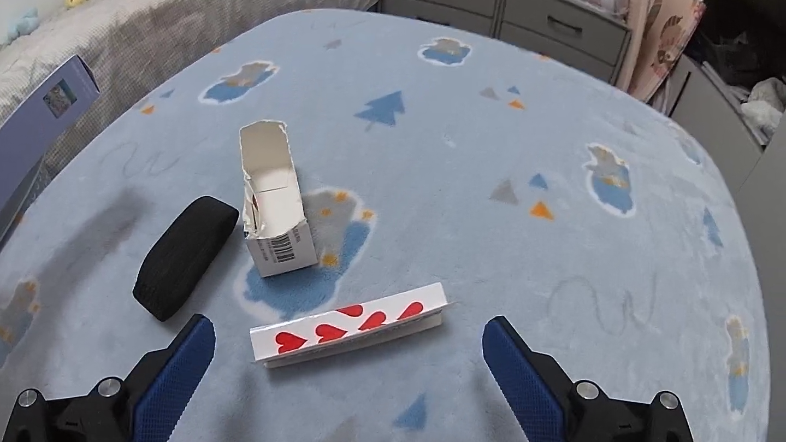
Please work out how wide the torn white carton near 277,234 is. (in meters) Approximately 0.026 m.
